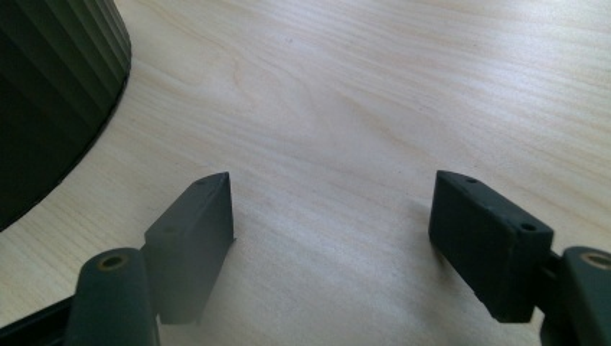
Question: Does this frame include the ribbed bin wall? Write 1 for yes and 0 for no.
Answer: 1

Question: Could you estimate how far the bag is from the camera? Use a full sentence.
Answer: I can't see the bag here.

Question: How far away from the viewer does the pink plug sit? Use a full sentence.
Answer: I can't find the pink plug in this picture.

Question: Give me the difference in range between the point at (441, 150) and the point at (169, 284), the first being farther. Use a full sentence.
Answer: The point at (441, 150) is farther from the camera than the point at (169, 284) by 2.4in.

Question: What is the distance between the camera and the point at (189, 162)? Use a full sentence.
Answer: Along the camera's viewing axis, the point at (189, 162) is 4.9in out.

